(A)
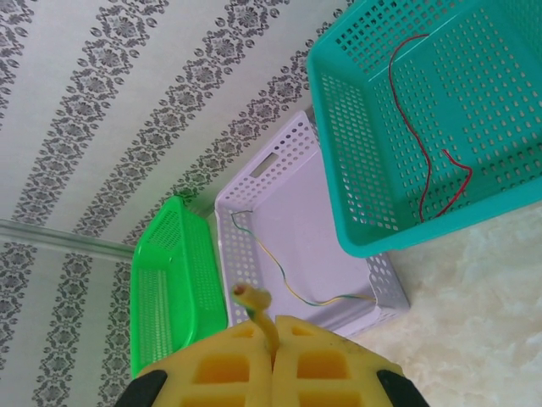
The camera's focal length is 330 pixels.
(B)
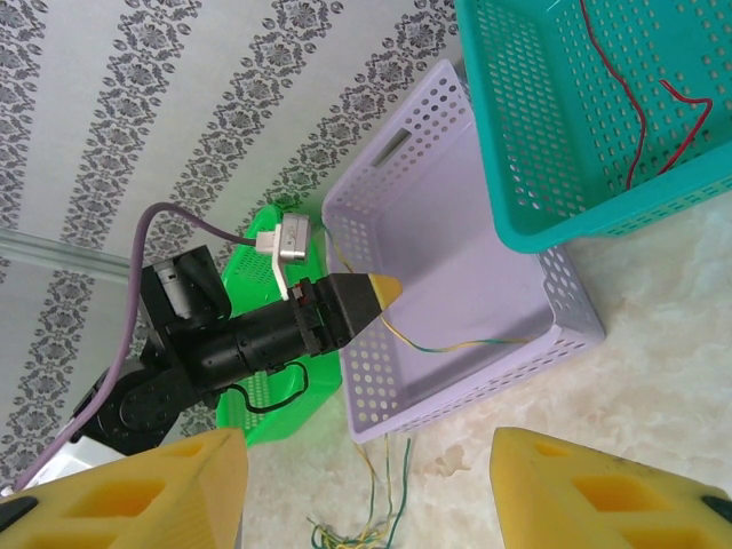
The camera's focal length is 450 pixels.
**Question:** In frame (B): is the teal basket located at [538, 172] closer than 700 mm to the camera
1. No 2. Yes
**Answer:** 2

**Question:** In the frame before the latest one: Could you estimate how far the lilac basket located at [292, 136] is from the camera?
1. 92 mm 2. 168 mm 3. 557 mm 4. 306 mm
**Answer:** 3

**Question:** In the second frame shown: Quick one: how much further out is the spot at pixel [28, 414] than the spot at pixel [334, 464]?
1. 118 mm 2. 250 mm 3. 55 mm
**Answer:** 1

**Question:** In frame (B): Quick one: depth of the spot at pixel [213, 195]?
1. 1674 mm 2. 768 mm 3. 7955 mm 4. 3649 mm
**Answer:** 2

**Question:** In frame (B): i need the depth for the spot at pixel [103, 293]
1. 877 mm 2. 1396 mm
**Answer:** 1

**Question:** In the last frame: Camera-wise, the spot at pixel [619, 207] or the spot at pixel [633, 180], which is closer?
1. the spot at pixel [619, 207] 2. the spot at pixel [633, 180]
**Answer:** 1

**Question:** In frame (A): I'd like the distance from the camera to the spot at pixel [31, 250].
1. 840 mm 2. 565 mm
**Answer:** 1

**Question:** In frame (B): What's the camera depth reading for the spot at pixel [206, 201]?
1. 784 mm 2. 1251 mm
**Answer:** 1

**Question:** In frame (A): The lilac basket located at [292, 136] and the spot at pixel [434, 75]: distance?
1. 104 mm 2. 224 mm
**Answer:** 2

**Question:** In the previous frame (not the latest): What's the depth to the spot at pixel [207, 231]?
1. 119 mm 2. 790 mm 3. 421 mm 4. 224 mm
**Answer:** 2

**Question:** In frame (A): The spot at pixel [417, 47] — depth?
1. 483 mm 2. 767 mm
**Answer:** 1

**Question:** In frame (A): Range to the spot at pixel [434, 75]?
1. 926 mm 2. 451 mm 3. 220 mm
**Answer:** 2

